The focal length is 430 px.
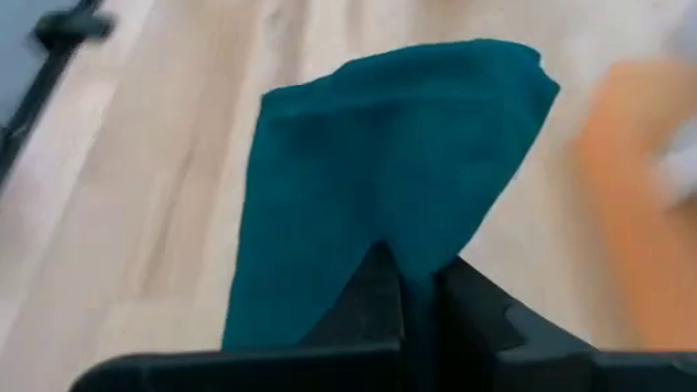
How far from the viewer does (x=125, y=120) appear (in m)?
0.32

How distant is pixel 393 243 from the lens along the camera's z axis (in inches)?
3.88

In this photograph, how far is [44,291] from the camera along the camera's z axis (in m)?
0.26

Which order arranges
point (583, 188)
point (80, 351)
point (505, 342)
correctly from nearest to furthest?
point (505, 342), point (80, 351), point (583, 188)

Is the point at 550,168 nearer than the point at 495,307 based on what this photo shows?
No

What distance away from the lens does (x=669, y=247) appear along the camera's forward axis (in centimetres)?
26.8

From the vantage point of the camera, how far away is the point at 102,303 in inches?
9.96

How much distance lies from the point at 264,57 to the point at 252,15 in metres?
0.06

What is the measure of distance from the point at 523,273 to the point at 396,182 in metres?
0.19

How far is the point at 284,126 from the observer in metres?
0.14

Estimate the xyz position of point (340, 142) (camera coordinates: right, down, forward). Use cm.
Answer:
(-0.2, -1.5, 12.0)

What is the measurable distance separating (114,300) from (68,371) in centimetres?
3.9

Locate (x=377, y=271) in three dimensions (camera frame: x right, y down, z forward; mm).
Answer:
(6, 15, 86)

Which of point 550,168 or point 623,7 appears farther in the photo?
point 623,7

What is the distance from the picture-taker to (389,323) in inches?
2.55

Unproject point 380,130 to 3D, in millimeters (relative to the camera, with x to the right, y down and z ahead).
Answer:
(9, -17, 113)

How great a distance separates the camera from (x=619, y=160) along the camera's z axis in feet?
1.00

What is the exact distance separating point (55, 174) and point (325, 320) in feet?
0.98

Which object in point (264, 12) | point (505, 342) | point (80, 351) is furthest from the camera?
point (264, 12)

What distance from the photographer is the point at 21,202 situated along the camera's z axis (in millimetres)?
285

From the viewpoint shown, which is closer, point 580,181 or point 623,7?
point 580,181

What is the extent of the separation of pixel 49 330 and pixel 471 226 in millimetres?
253

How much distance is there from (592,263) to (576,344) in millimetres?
245
